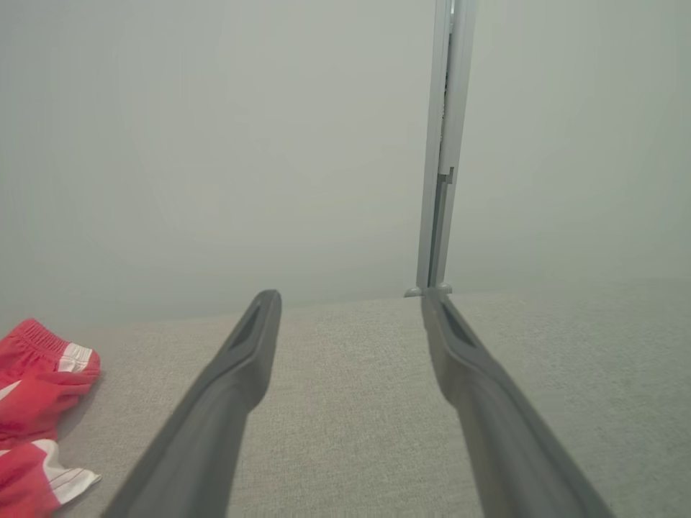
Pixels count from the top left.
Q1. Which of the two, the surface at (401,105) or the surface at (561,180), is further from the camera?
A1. the surface at (561,180)

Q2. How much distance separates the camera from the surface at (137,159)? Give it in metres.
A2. 0.598 m

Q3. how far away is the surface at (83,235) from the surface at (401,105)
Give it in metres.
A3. 0.604 m

